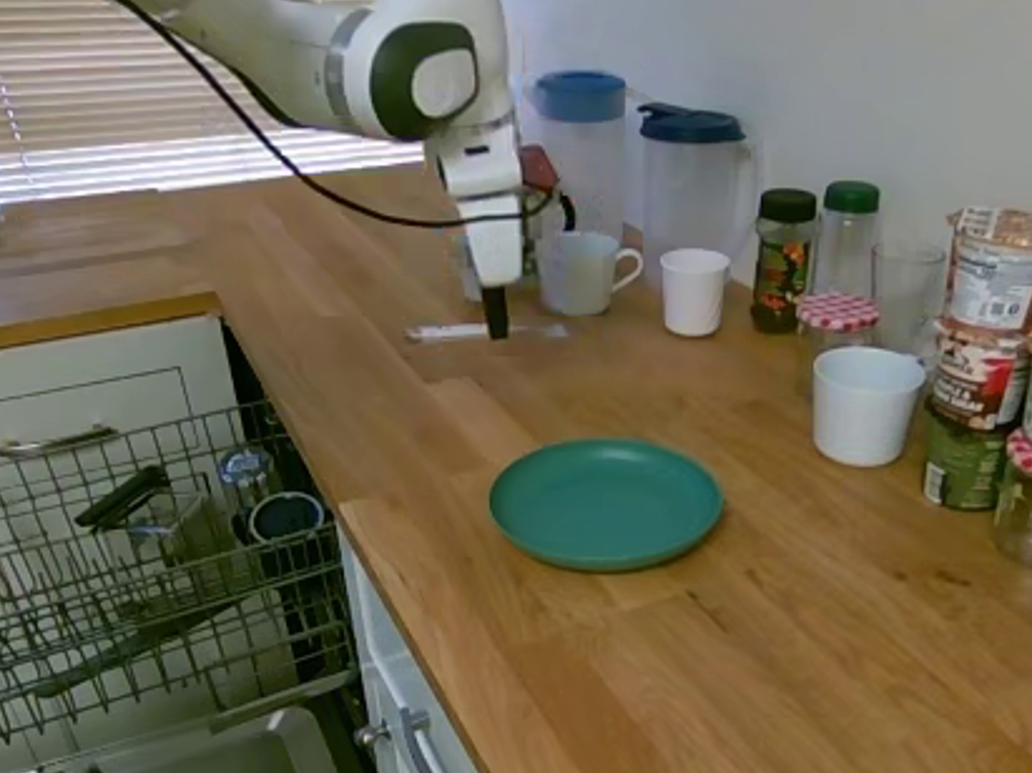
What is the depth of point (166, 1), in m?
0.580
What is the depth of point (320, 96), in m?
0.754
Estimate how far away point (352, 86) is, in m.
0.730
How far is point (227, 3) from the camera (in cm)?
71.0
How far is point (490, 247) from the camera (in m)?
0.836
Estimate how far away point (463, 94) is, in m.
0.768
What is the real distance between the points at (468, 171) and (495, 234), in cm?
5.5
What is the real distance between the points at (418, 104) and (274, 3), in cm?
14.5
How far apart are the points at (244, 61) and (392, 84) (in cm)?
12.5
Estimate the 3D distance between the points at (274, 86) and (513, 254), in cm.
22.7
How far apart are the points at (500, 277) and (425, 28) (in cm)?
20.3
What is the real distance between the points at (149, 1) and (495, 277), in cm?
34.0
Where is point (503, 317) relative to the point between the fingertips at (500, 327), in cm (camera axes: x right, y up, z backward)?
0.5, 0.6, 2.1
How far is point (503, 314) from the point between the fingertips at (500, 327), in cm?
2.5
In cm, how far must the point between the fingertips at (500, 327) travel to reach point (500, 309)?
3.1
